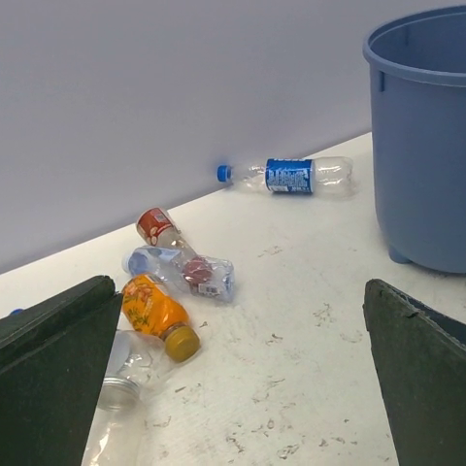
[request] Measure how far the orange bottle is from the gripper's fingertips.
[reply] 38.1 centimeters.
